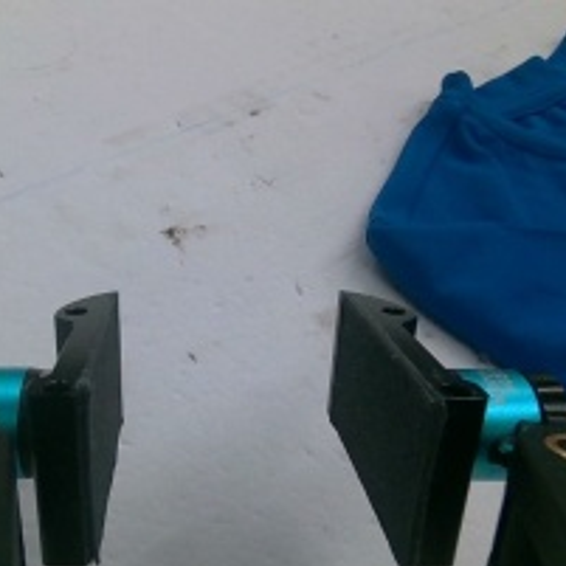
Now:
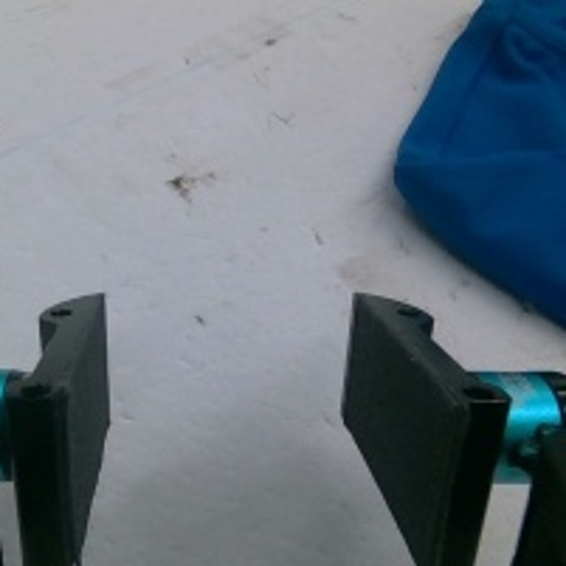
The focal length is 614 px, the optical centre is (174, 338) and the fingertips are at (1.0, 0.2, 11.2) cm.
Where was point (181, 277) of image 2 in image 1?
[175, 317]
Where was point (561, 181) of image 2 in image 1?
[510, 249]
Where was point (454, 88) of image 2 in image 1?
[417, 164]
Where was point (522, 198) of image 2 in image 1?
[477, 262]
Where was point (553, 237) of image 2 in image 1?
[504, 297]
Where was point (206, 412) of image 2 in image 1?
[198, 441]
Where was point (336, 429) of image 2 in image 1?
[314, 458]
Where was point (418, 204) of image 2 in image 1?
[387, 262]
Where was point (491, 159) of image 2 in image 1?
[451, 226]
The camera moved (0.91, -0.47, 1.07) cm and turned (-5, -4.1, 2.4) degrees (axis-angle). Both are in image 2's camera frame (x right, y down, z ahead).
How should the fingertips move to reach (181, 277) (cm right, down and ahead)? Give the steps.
In image 1: (175, 317)
Lens distortion: small
With the camera's turn undone = (175, 317) rotated by (5, 4.1, -2.4) degrees = (217, 262)
Parallax in x = 217 − 181 = 36 px
Pixels from centre = 217 − 174 = 43 px
Depth = (focal length × move right − pixels from centre × move ahead) ÷ parallax = (614 × 0.91 − 43 × 1.07) ÷ 36 = (558.74 − 46.01) ÷ 36 = 512.73 ÷ 36 = 14.2 cm
Right of the camera = (x − centre x) × depth ÷ focal length = (181 − 174) × 14.2 ÷ 614 = 0.2 cm
Down from the camera = (y − centre y) × depth ÷ focal length = (277 − 338) × 14.2 ÷ 614 = -1.4 cm
Offset = (right, down, depth) − fingertips = (0.2, -1.4, 14.2) − (1.0, 0.2, 11.2) = (-0.8, -1.6, 3.0) cm
Is that point where the fingertips would close? no
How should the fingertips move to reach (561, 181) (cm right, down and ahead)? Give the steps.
In image 1: (510, 249)
Lens distortion: small, but there's too little parallax to triangulate reliably
Depth by eye ≈ 15.1 cm
Right of the camera = (x − centre x) × depth ÷ focal length = (561 − 174) × 15.1 ÷ 614 = 9.5 cm
Down from the camera = (y − centre y) × depth ÷ focal length = (181 − 338) × 15.1 ÷ 614 = -3.9 cm
Offset = (right, down, depth) − fingertips = (9.5, -3.9, 15.1) − (1.0, 0.2, 11.2) = (8.5, -4.1, 3.9) cm
Is that point where the fingertips would close? no
